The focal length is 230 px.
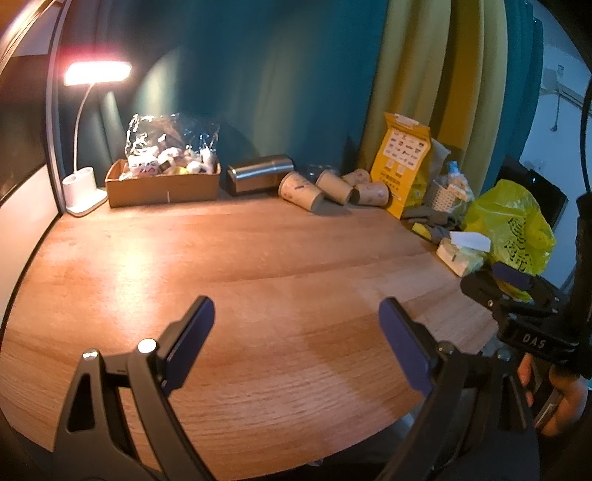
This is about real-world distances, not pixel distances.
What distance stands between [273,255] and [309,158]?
362 mm

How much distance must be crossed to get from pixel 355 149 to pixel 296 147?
0.700 feet

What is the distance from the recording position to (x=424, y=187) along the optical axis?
1.757 feet

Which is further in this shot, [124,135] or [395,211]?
[395,211]

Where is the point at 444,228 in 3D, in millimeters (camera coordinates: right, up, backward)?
(370, 30, -471)

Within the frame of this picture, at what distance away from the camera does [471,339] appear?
27.1 cm

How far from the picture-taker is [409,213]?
533 millimetres

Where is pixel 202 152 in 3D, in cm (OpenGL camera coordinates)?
(-20.8, 20.1, -46.0)

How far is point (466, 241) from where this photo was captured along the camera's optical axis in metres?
0.40

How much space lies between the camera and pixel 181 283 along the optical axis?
278 mm

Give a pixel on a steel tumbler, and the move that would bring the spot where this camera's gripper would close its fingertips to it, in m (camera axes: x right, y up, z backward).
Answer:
(260, 174), offset (-0.076, 0.185, -0.365)

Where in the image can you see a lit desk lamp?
[80, 185]

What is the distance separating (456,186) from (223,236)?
22.52 inches

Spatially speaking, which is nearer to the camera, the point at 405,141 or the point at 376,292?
the point at 376,292

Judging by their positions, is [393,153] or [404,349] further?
[393,153]

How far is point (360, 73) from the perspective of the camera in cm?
49.1

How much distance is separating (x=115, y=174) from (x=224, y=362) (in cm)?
47.5

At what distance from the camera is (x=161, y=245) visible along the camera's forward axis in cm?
32.6

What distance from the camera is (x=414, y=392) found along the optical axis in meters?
0.20
